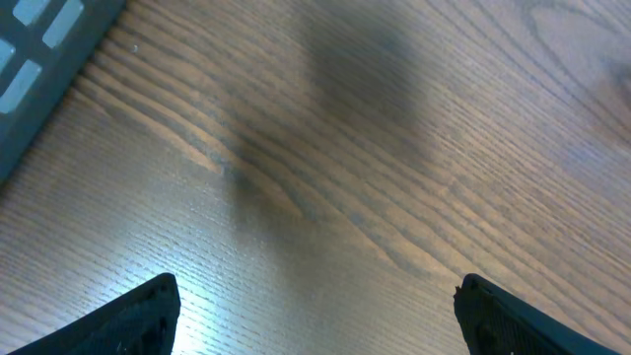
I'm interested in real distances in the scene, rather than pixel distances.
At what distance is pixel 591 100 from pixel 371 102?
211 millimetres

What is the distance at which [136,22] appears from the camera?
0.205m

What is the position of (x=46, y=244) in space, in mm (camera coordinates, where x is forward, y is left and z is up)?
(182, 156, -38)

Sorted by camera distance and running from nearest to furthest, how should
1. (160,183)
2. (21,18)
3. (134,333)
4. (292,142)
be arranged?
(134,333), (21,18), (160,183), (292,142)

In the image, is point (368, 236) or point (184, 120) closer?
point (184, 120)

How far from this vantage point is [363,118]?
23.3cm

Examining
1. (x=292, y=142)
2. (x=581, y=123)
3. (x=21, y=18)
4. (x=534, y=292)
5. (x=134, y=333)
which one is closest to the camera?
(x=134, y=333)

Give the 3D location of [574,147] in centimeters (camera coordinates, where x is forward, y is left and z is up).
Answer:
(27.4, -22.2, 2.6)

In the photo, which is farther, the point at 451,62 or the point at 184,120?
the point at 451,62

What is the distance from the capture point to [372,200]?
22.8cm

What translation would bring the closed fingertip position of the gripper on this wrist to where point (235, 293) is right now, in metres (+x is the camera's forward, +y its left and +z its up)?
(0.107, 0.052, -0.039)

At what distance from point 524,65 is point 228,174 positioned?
26.0cm

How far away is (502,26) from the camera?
27.0 cm

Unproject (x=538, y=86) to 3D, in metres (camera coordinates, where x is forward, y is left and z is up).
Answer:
(0.272, -0.189, 0.079)

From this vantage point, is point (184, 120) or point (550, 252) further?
point (550, 252)

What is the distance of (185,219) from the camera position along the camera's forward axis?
0.656 ft

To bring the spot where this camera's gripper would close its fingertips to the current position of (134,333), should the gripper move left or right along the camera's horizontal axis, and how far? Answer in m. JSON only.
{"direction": "left", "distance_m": 0.042}

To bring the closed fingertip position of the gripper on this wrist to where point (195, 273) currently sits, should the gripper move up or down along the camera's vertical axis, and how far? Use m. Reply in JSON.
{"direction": "down", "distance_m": 0.026}

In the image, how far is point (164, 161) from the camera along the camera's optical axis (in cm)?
20.0

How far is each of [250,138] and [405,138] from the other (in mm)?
113

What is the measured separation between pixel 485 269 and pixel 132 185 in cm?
25.5

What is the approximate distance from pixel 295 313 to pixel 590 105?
1.014 ft

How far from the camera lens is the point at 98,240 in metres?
0.188

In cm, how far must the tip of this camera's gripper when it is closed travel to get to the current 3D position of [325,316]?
13.2

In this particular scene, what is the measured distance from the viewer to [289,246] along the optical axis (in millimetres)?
213

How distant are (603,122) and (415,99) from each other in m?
0.187

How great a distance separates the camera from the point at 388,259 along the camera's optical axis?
22.7 cm
